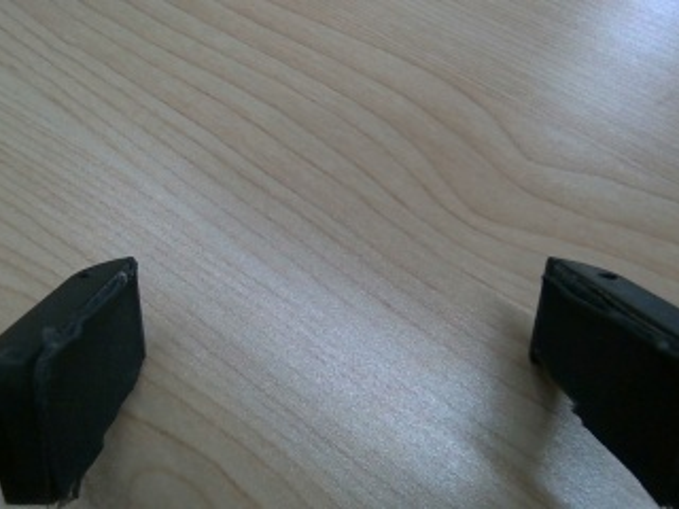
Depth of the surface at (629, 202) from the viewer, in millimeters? The surface at (629, 202) has a depth from the camera of 126 mm.
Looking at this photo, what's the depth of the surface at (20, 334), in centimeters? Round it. From the lens, the surface at (20, 334) is about 6 cm away.
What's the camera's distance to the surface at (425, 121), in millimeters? Seen from the camera, the surface at (425, 121) lies at a depth of 135 mm.
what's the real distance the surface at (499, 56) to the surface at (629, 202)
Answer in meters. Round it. The Euclidean distance from the surface at (499, 56) to the surface at (629, 202) measures 0.06 m.
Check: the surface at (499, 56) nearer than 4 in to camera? No
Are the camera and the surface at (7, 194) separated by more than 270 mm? No
